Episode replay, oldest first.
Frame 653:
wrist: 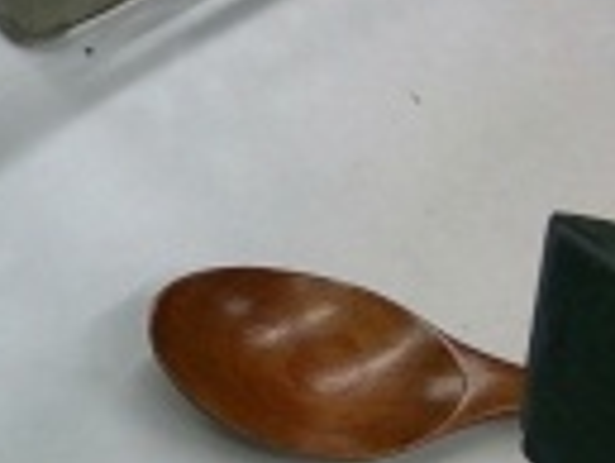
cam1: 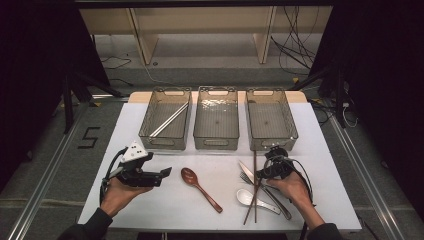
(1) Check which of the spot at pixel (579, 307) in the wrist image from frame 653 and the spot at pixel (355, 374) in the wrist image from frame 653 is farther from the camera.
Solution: The spot at pixel (355, 374) in the wrist image from frame 653
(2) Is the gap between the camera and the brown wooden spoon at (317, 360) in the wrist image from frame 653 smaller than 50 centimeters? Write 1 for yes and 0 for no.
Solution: 1
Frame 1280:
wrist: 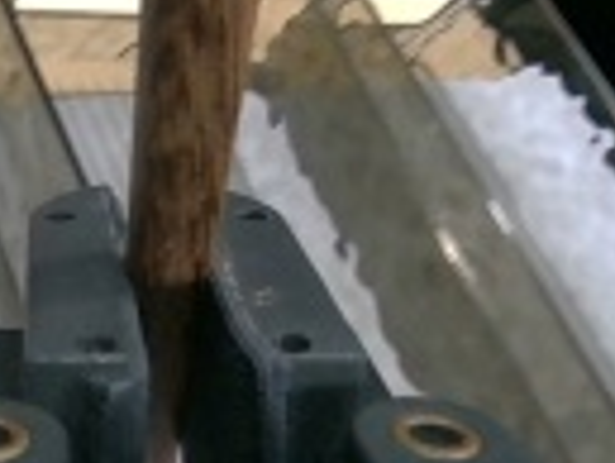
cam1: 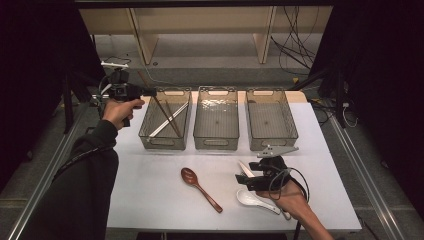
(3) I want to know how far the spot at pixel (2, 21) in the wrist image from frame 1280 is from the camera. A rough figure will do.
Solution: 32 centimeters
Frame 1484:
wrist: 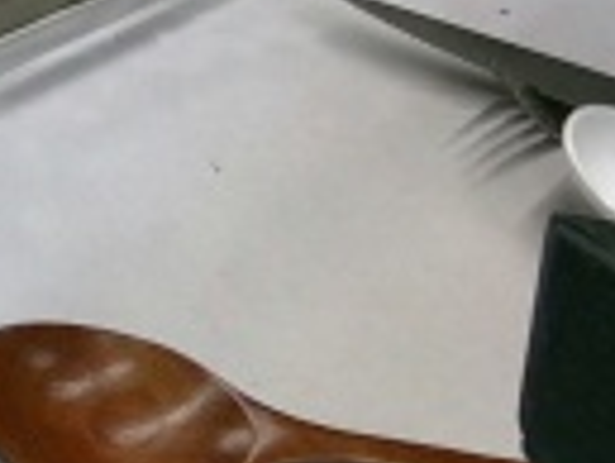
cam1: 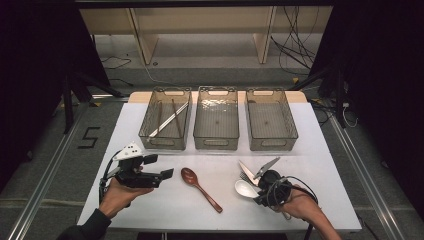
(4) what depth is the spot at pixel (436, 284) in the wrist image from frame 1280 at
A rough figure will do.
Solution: 40 centimeters
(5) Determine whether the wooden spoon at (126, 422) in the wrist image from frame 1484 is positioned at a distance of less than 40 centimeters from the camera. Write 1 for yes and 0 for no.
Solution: 1
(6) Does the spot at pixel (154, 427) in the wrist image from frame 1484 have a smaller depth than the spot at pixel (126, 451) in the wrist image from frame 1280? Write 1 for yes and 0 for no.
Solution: 0
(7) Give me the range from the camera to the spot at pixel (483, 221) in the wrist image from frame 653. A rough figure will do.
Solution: 27 centimeters
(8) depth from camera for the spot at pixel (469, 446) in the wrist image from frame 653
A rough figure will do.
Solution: 23 centimeters
